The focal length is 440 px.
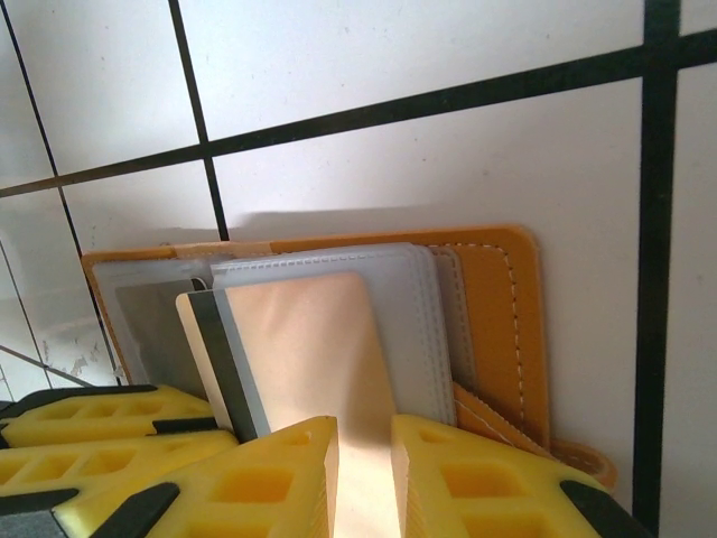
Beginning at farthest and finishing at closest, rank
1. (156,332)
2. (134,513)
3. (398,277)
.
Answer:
(156,332) → (398,277) → (134,513)

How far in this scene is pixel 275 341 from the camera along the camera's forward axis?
0.098 meters

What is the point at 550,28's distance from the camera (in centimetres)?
6.3

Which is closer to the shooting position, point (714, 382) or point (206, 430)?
point (714, 382)

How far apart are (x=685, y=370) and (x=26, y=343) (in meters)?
0.325

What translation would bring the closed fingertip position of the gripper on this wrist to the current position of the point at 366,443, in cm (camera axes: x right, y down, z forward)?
(0.0, 0.2, 0.1)

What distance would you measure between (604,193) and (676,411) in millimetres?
36

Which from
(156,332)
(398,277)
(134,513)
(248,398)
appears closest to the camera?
(134,513)

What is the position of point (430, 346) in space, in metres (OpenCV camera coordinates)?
(0.013, 0.013, 0.081)

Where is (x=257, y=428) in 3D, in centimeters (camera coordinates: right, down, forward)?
(-2.5, 3.9, 11.0)

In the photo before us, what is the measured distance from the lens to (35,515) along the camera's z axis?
84 millimetres

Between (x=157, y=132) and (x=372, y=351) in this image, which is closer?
(x=372, y=351)

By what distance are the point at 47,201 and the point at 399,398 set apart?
18.1cm

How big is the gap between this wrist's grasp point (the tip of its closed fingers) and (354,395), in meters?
0.010

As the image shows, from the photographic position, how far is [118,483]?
0.093m

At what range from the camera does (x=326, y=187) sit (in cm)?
9.6

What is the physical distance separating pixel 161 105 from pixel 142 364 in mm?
82

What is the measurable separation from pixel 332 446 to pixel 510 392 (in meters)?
0.034

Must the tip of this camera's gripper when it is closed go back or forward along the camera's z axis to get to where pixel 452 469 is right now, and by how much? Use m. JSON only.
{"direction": "back", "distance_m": 0.024}

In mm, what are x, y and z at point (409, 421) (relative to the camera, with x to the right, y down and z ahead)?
(10, 28, 84)

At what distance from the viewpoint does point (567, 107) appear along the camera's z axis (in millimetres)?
65

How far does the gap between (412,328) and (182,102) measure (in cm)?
8.7

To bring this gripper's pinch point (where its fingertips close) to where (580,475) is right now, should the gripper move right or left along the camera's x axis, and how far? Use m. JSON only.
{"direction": "right", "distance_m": 0.030}

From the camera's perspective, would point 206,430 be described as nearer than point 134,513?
No

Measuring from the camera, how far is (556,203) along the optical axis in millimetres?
70

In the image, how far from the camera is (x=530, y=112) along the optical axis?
6.8cm

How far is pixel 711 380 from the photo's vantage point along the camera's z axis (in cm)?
6.4
